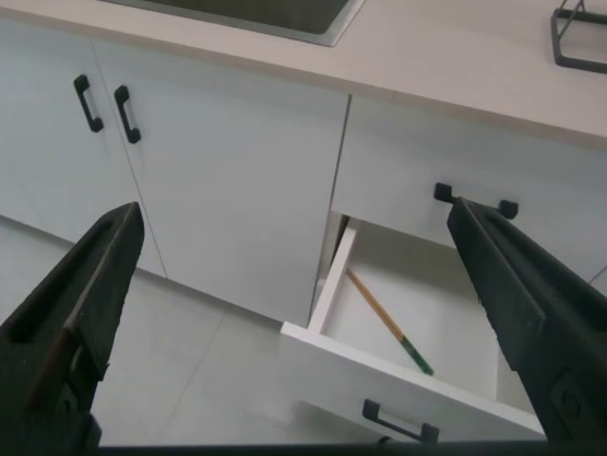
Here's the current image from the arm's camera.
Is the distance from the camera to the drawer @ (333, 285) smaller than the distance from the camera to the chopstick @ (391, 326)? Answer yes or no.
Yes.

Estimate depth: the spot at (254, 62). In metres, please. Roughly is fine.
0.52 m.

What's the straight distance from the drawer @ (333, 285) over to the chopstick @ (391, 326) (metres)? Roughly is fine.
0.18 m.

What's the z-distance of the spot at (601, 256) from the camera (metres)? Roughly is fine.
0.60 m.

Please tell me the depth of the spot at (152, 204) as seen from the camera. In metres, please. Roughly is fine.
0.85 m.

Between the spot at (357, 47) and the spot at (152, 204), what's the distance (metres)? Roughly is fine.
0.51 m.

